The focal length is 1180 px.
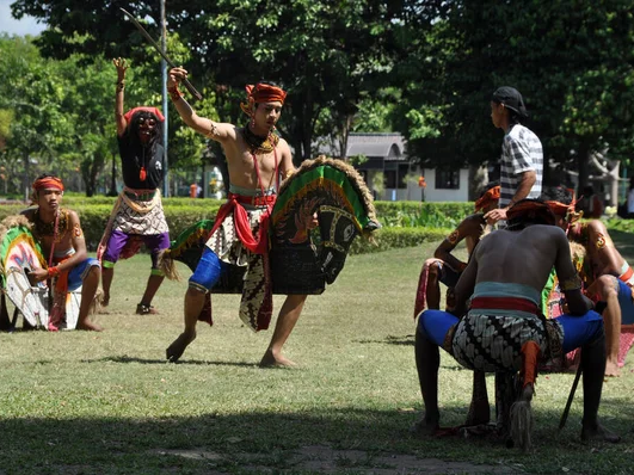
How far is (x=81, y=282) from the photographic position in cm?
1081

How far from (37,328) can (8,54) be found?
3865 cm

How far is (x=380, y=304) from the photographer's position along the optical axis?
14016 mm

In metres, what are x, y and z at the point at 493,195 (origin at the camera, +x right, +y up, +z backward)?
(1.40, 0.34, -9.31)

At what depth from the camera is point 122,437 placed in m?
5.77

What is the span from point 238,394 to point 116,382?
869 millimetres

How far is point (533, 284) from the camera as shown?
5649mm

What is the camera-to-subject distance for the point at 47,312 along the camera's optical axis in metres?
10.8

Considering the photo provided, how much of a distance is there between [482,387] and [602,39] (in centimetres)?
2202

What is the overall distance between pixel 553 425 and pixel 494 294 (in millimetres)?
1123

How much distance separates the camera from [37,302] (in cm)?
1067

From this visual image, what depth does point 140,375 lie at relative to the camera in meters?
7.87

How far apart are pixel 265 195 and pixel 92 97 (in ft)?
143

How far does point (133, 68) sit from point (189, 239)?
96.3 ft

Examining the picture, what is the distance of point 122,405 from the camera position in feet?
21.9

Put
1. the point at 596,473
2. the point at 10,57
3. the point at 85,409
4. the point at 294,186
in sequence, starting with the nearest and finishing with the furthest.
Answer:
1. the point at 596,473
2. the point at 85,409
3. the point at 294,186
4. the point at 10,57

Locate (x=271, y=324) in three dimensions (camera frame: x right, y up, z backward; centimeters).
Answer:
(-45, -87, -1180)

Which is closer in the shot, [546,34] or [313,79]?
[546,34]

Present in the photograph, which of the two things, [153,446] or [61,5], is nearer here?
[153,446]

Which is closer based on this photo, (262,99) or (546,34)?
(262,99)

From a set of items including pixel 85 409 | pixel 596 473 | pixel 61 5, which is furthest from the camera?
pixel 61 5

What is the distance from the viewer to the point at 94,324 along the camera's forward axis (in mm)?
10936

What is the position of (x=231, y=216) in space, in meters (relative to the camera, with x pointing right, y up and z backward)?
(-0.63, 0.15, -8.60)
